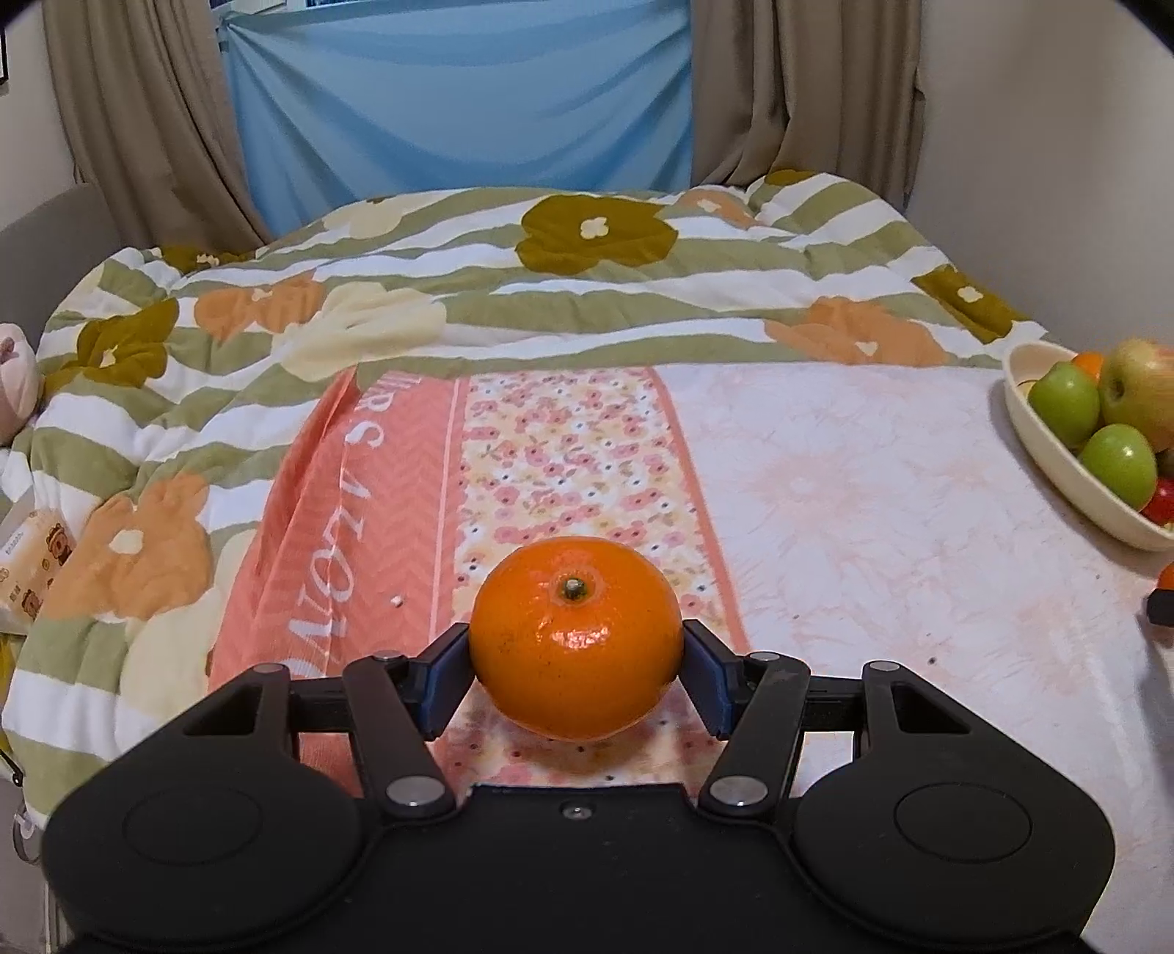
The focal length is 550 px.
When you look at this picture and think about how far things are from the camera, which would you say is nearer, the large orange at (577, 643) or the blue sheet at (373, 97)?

the large orange

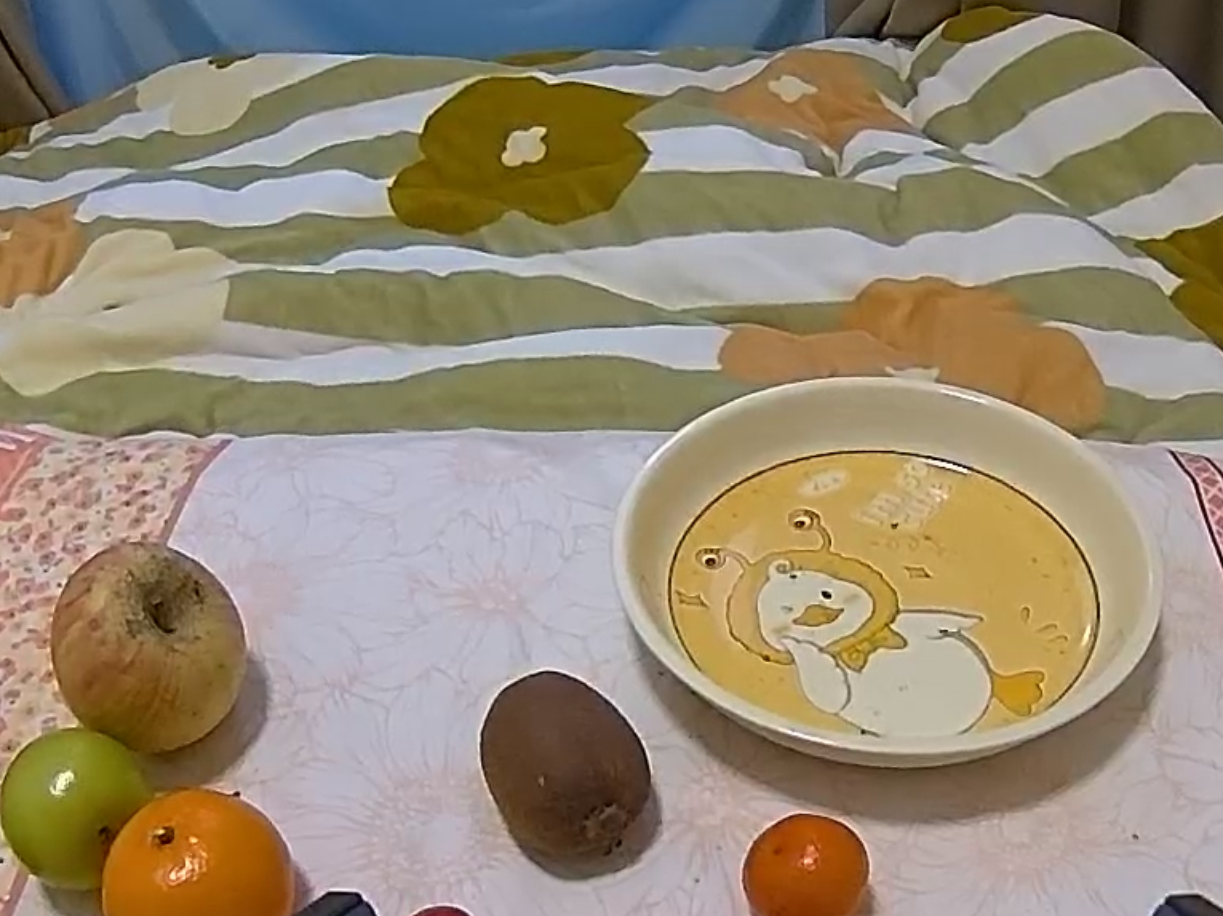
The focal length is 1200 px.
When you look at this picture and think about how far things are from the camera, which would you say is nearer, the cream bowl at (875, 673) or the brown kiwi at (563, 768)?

the brown kiwi

